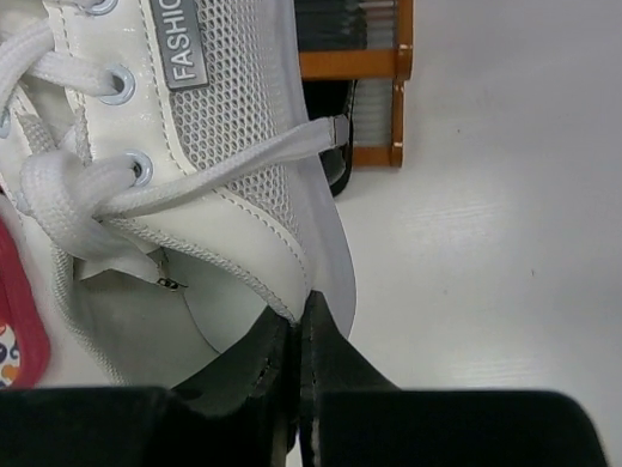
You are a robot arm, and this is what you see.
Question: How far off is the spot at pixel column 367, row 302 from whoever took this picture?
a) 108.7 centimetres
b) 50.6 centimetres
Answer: b)

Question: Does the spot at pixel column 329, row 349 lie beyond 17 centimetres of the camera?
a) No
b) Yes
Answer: a)

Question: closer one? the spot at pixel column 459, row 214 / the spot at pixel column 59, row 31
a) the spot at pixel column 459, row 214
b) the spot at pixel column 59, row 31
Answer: b)

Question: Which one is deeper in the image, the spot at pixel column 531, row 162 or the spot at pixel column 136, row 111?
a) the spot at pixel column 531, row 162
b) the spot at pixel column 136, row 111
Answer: a)

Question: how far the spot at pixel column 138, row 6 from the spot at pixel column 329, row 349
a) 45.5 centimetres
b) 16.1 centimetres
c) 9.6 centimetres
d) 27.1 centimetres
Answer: c)

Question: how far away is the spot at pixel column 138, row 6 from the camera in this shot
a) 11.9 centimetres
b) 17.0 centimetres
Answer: a)

